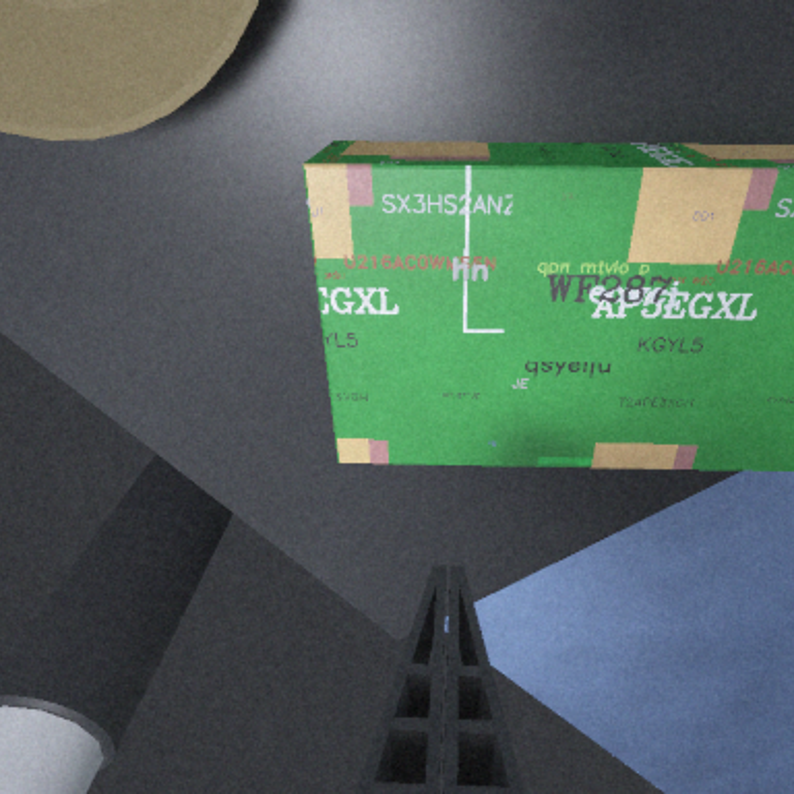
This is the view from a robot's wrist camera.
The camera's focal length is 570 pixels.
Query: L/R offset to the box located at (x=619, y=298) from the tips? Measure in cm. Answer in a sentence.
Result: The lateral move that lines the hand up with the box located at (x=619, y=298) is 4.7 cm right.
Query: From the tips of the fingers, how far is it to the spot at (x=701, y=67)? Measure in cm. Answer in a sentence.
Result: The gap from the gripper tips to the spot at (x=701, y=67) is around 16.7 cm.
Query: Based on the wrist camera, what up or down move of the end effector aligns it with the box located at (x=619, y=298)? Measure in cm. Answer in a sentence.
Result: For the arm to point straight at the box located at (x=619, y=298), its up/down shift in the gripper's own frame is 3.8 cm up.
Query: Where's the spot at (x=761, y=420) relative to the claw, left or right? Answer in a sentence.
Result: To center on the spot at (x=761, y=420), the arm must translate right.
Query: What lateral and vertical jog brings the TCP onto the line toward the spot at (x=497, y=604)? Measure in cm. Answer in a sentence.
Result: The planar move that aligns the end effector with the spot at (x=497, y=604) is 2.3 cm right and 15.2 cm down.
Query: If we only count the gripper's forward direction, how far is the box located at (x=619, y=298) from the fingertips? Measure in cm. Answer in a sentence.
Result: Projected onto the approach axis, the distance from the fingertips to the box located at (x=619, y=298) comes to 7.3 cm.
